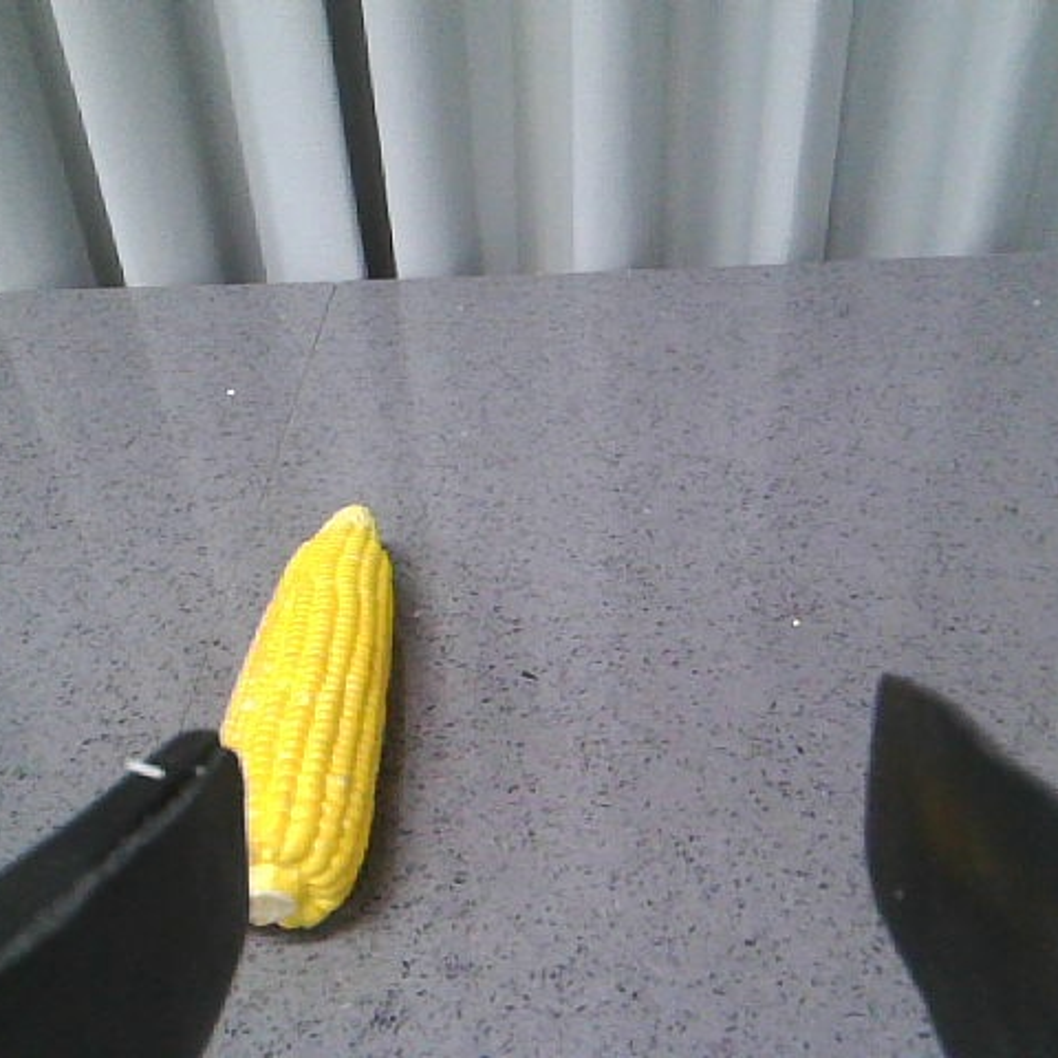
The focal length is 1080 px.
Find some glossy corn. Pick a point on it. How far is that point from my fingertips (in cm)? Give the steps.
Where the fingertips would meet: pixel (569, 801), depth ≈ 11.7 cm
Glossy corn: pixel (307, 715), depth ≈ 33.0 cm
Ahead = object depth − fingertip depth = 33.0 − 11.7 = 21.3 cm
Right of the fingertips ≈ -7.4 cm
Down from the fingertips ≈ 3.2 cm
Distance = √(ahead² + right² + down²) = √(21.3² + (-7.4)² + 3.2²) = 22.8 cm
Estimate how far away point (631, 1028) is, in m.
0.295
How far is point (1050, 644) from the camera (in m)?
0.408
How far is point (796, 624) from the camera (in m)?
0.420
